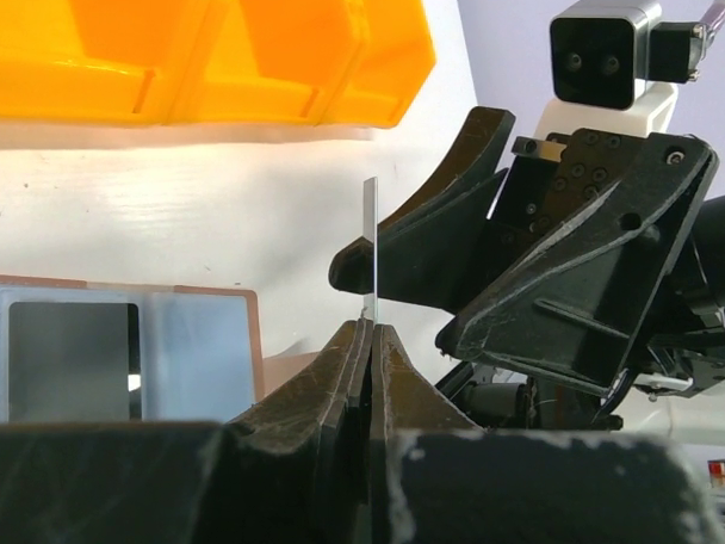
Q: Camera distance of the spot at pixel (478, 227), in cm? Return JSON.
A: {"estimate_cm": 24.4}
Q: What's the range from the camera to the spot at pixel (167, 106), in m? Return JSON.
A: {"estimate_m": 0.238}
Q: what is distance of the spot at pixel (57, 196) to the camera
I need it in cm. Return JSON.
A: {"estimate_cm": 23.0}
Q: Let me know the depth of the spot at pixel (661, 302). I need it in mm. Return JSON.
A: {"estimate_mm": 277}
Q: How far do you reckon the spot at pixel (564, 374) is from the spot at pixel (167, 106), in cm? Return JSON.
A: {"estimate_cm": 20.5}
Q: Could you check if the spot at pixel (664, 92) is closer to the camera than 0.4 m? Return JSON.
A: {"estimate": true}
